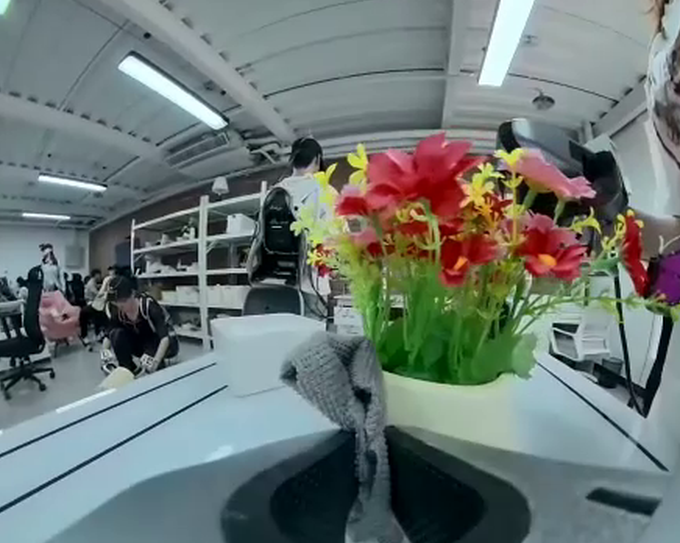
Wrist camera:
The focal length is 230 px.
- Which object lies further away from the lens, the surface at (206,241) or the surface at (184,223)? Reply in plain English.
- The surface at (184,223) is the farther one.
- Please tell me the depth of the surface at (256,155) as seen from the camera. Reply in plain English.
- Close to 3.11 metres.
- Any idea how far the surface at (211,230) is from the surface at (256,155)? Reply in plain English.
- Close to 1.34 metres.
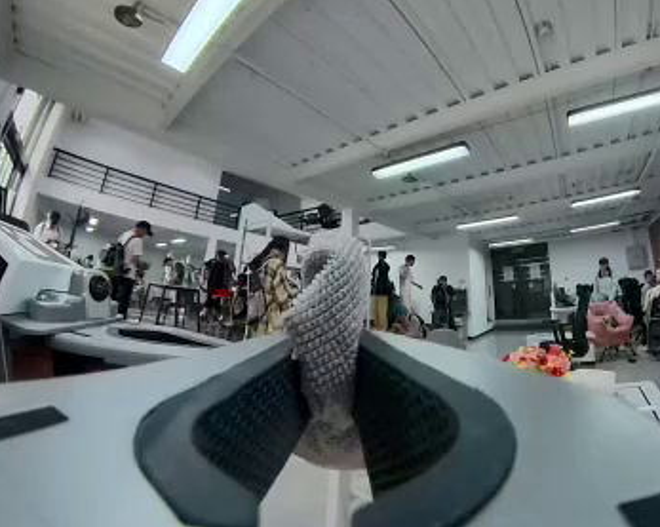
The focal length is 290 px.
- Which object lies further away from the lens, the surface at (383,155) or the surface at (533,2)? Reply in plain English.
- The surface at (383,155) is the farther one.
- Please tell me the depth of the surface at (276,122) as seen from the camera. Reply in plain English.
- Close to 2.94 metres.
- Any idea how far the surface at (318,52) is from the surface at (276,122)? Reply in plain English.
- Close to 1.21 metres.
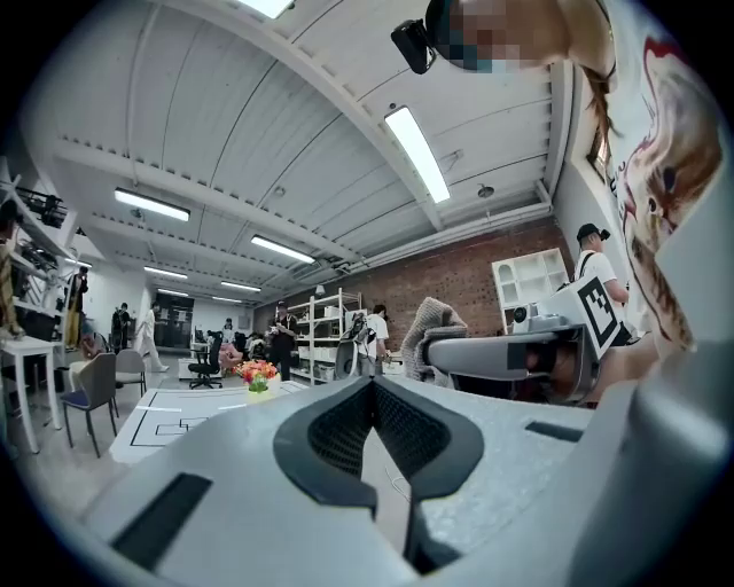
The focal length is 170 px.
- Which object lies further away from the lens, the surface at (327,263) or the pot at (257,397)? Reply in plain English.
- The surface at (327,263) is the farther one.
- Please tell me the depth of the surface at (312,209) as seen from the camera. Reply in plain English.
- Close to 2.46 metres.
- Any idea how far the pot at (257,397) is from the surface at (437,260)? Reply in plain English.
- Close to 3.13 metres.
